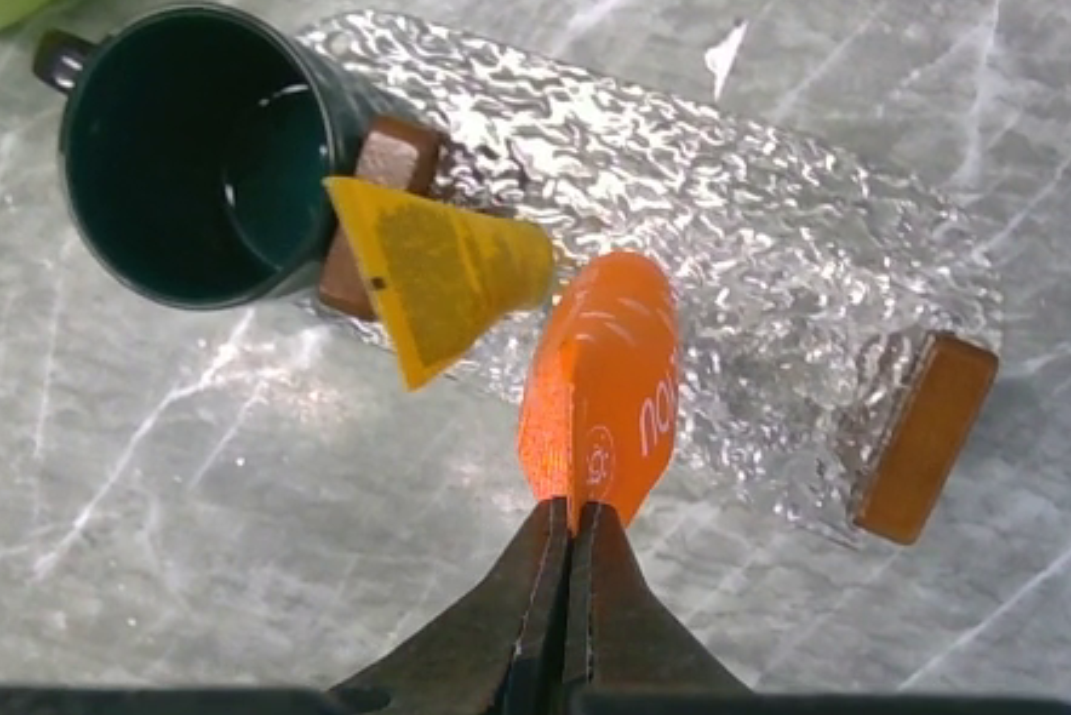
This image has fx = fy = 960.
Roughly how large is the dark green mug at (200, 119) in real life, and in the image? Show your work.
Actual size ≈ 8.8 cm
Edges: (112, 271), (259, 20)
Apparent size = √((259 − 112)² + (271 − 20)²) = 291 px
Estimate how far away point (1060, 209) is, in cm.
32.5
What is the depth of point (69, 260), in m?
0.386
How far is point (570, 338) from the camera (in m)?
0.176
